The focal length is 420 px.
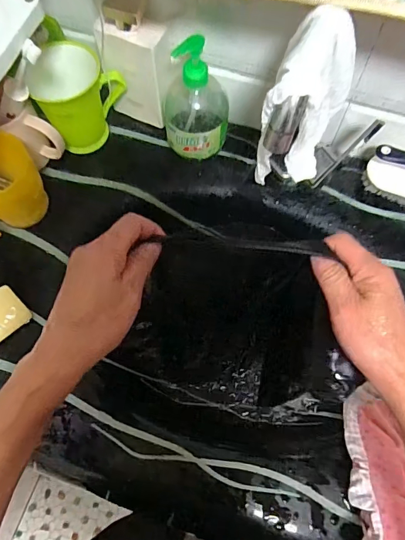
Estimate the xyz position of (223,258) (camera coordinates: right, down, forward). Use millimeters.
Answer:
(29, -15, 569)

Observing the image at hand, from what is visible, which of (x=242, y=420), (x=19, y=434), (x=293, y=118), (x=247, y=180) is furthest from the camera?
(x=247, y=180)

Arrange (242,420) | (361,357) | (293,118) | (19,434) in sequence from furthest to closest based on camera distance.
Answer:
(242,420), (293,118), (361,357), (19,434)

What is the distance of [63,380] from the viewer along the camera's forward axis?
0.30m

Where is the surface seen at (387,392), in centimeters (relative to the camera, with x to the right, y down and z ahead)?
(13.5, 9.0, 30.7)

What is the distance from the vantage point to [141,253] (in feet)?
1.15

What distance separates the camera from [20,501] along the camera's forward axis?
3.708 feet

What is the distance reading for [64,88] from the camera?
567mm

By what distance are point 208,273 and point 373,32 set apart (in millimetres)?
332

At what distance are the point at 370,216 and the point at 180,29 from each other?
0.34 meters

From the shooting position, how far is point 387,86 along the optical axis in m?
0.49

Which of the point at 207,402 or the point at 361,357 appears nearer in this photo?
the point at 361,357

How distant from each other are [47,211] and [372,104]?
0.45 metres

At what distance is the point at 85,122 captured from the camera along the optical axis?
1.884ft

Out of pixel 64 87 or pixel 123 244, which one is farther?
pixel 64 87

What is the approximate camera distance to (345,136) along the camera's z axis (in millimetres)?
566

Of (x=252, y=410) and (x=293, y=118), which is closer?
(x=293, y=118)

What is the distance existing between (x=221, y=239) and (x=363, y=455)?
1.010 ft

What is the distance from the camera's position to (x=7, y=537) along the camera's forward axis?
1.10m

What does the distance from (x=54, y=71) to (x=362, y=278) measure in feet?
1.53

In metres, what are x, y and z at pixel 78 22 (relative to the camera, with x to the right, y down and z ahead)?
(-0.163, -0.326, 0.554)

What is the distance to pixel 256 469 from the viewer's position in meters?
0.47

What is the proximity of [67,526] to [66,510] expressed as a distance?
3.9 cm
